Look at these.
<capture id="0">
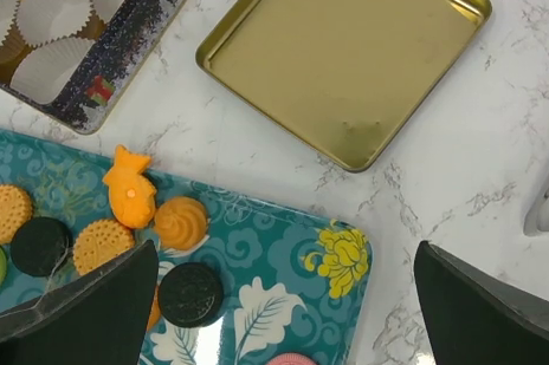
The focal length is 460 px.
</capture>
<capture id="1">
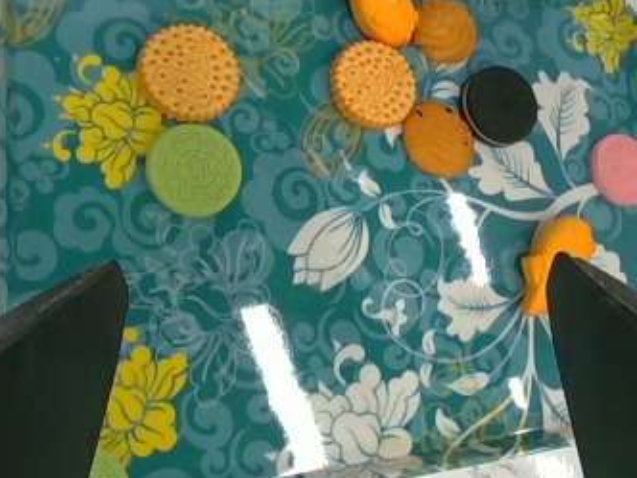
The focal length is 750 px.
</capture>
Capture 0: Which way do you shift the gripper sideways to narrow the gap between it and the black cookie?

left

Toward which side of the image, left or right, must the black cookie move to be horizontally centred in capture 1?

left

